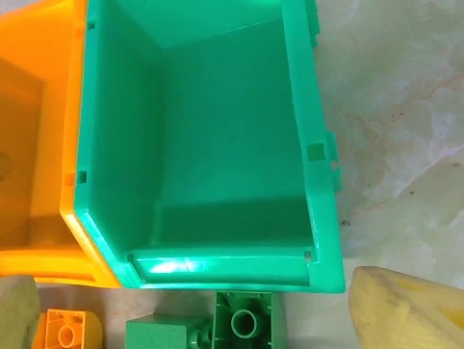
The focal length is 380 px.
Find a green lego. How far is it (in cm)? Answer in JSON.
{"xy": [248, 319], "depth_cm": 19.7}
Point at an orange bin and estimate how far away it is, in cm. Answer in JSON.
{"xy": [1, 190], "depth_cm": 28.4}
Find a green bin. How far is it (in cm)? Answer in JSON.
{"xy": [208, 179], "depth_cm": 24.5}
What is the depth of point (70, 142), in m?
0.20
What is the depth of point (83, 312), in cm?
23.6
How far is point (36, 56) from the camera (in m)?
0.30
